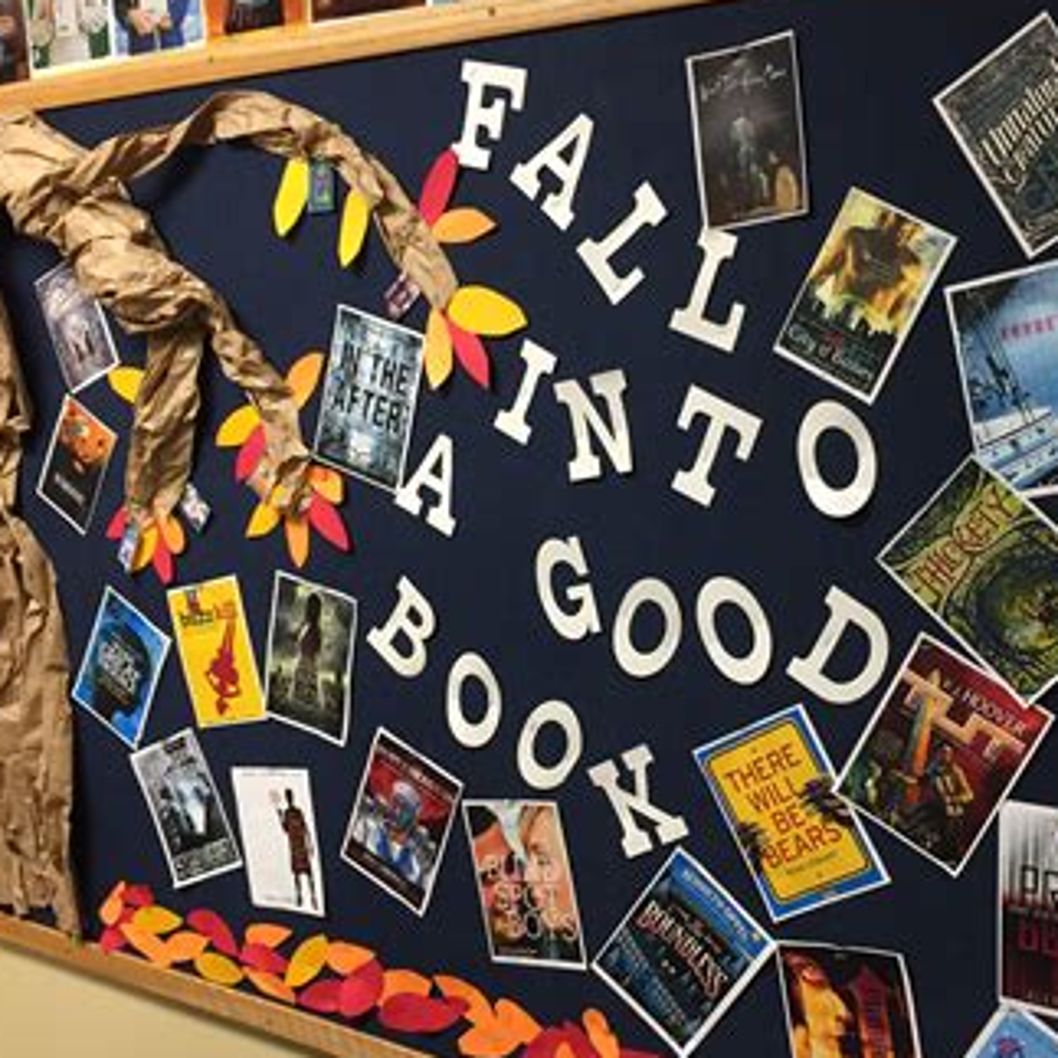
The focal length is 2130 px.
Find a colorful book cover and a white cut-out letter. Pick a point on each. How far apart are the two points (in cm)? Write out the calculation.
Colorful book cover: at (1007, 581), depth ≈ 208.7 cm
White cut-out letter: at (712, 440), depth ≈ 223.8 cm
Gap in the image plane ≈ 31.7 cm
Depth gap = 223.8 - 208.7 = 15.1 cm
Total distance = √(gap in the image plane² + depth gap²) = √(31.7² + 15.1²) = 35.1 cm
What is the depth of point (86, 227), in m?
2.629
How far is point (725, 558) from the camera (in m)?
2.251
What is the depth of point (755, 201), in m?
2.171
